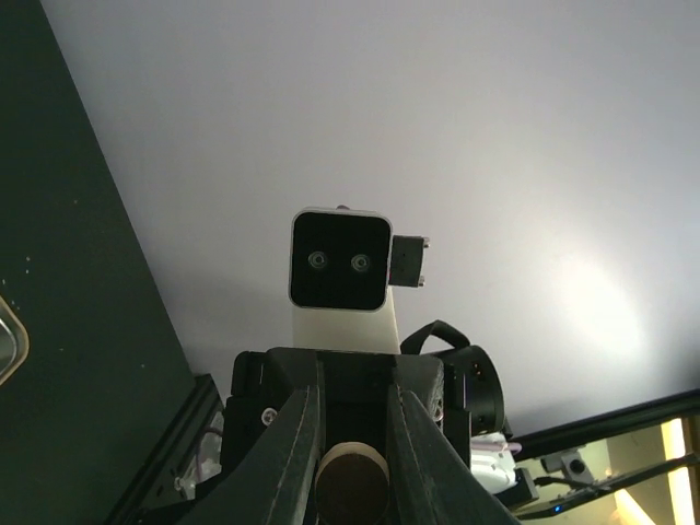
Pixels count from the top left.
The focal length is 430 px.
Guess how far the surface at 115,301 is from the lens.
536 mm.
How much larger is the depth of the surface at 564,376 than that of the surface at 360,115?
My estimate is 119 mm.
I need to know if the surface at 576,224 is closer than 400 mm to the camera.
No.
What's the depth to the surface at 630,251?
Roughly 726 mm from the viewpoint.
Could you tell me how far apart the surface at 318,177 and the surface at 630,251 really are?
544 mm or so.
What's the distance to the surface at 318,177 from the camera position?
Maybe 673 mm.
